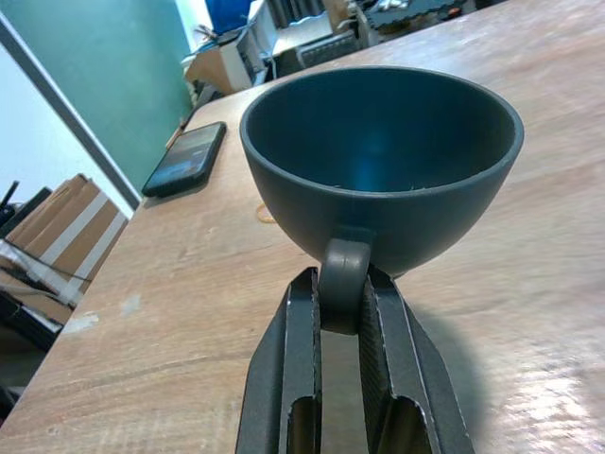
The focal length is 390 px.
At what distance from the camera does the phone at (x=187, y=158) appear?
44.5 cm
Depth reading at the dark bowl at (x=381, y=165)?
17.5 cm
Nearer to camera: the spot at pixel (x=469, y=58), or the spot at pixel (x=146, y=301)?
the spot at pixel (x=146, y=301)
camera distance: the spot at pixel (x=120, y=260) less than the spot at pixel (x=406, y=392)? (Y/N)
N
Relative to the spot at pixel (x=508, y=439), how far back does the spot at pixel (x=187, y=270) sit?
15.4 cm
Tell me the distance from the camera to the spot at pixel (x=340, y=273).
9.1 cm
